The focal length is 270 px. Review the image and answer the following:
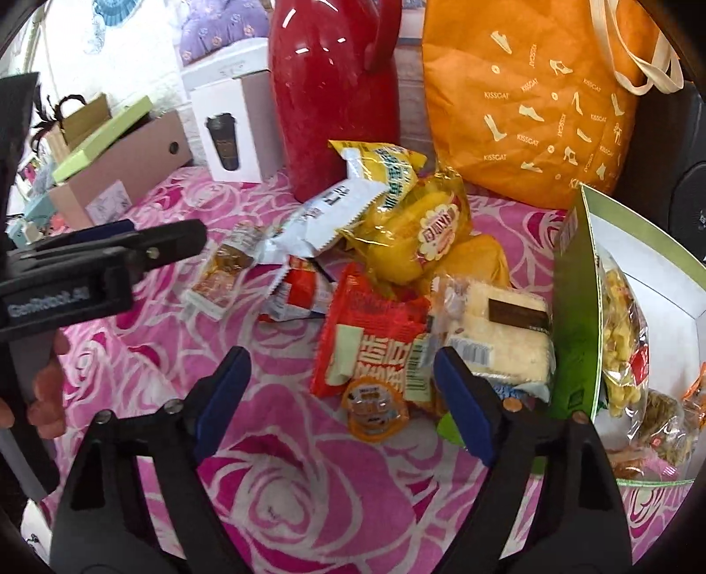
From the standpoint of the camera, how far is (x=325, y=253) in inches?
8.89

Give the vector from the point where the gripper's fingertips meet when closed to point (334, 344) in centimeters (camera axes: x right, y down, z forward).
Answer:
(-0.5, 0.1, 2.0)

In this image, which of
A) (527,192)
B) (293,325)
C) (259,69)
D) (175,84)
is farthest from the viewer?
(175,84)

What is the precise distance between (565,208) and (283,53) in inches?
12.97

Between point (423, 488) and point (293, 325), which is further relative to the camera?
point (293, 325)

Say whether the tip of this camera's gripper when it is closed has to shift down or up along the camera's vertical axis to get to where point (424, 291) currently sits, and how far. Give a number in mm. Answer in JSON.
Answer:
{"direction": "up", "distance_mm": 28}

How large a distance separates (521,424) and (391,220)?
0.14 meters

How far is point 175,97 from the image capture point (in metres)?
0.36

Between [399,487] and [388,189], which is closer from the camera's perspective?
[399,487]

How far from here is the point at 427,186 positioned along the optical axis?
173 mm

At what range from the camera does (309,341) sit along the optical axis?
177mm

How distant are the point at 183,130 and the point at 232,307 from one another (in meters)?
0.45

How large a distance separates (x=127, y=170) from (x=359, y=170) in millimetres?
411

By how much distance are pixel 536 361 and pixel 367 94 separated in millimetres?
237

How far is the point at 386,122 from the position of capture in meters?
0.23

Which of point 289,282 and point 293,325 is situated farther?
point 293,325

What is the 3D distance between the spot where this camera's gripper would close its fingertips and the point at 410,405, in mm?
55

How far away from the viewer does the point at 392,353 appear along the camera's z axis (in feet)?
0.43

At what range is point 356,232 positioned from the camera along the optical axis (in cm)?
16.8

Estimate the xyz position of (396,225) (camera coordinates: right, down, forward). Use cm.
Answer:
(3.5, -3.2, 16.4)

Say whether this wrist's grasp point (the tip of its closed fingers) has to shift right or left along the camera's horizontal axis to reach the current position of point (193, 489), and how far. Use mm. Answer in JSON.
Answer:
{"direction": "left", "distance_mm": 34}

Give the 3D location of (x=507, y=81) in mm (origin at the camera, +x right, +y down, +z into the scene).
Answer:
(140, -165, 149)

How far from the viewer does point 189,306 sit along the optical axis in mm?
205

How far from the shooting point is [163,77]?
1.051ft

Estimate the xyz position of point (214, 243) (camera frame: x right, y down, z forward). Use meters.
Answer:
(-0.126, -0.035, 0.250)

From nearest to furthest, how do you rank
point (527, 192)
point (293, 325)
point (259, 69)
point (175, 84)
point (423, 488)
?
point (423, 488)
point (293, 325)
point (527, 192)
point (259, 69)
point (175, 84)

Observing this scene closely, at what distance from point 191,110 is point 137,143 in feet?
0.39
